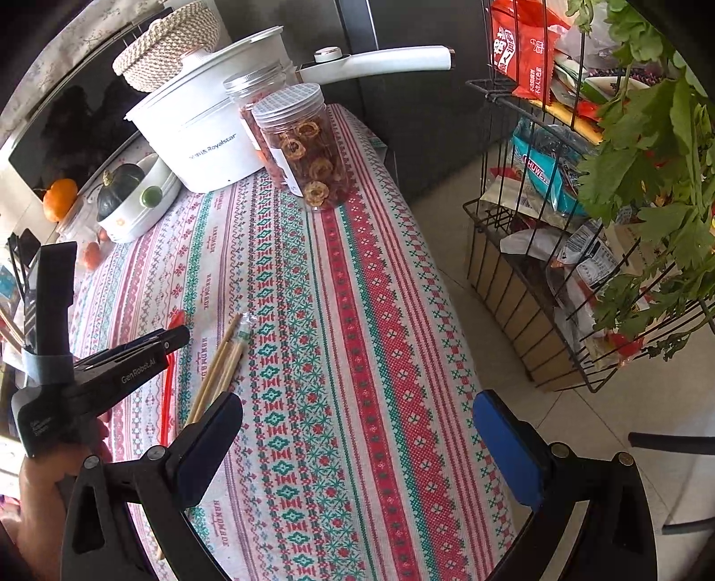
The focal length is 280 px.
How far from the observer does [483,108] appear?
1.675 feet

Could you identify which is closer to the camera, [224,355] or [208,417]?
[208,417]

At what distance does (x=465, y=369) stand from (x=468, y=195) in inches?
23.06

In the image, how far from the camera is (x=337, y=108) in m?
0.366

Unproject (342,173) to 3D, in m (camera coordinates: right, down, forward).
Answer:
(-0.015, -0.131, 0.232)

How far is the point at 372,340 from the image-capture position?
18.6 cm

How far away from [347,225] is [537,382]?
0.377m

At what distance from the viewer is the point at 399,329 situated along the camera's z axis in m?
0.185

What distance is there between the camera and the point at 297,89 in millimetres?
164

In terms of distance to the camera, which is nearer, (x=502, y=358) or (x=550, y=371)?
(x=550, y=371)

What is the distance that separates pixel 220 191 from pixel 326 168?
19.3cm

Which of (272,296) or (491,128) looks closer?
(272,296)

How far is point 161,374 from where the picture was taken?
21.3cm

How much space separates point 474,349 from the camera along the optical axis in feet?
1.498

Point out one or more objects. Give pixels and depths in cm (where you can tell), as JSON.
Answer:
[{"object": "dark wall", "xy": [425, 111], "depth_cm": 41.9}, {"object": "black wire rack", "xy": [513, 277]}, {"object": "desk", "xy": [357, 313], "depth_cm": 19.8}, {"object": "pale tiled floor", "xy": [447, 250], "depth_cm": 55.1}, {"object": "teal packet", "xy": [539, 172], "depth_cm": 18.3}]

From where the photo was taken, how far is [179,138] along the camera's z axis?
21.1 cm

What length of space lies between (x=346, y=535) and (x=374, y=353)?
0.124 meters

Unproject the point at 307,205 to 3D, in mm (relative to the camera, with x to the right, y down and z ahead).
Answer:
(-53, -111, 264)
